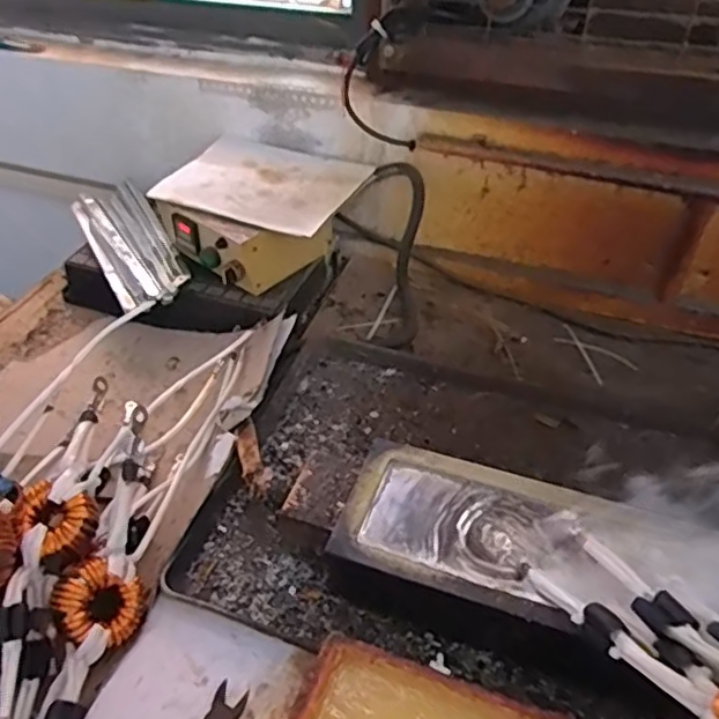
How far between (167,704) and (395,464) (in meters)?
0.289

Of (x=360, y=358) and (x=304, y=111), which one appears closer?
(x=360, y=358)

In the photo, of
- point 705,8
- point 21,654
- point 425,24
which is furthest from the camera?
point 425,24

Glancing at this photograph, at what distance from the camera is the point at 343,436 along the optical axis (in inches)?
31.54

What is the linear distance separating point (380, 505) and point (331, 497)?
52mm

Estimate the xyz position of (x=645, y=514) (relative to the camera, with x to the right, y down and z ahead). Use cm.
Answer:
(24.3, 13.4, 61.5)

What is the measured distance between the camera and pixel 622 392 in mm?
883

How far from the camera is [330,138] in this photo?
1019mm

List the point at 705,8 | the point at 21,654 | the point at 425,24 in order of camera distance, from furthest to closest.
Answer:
the point at 425,24 > the point at 705,8 > the point at 21,654

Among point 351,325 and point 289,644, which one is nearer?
point 289,644

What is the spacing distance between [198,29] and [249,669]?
0.917 meters

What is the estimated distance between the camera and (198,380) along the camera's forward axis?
2.811ft

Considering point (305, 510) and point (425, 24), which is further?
point (425, 24)

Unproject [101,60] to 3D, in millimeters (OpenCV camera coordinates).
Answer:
(-399, -457, 1066)

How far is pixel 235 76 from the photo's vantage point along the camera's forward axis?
102.3cm

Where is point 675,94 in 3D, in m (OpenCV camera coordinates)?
(0.357, -0.301, 0.837)

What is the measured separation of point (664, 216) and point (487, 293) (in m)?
0.244

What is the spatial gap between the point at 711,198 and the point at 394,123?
407 mm

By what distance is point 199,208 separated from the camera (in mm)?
923

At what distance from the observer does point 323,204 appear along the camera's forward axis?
0.917 m

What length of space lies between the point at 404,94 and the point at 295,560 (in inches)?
24.85

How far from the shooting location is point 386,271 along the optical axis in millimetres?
1066

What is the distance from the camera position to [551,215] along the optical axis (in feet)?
3.193
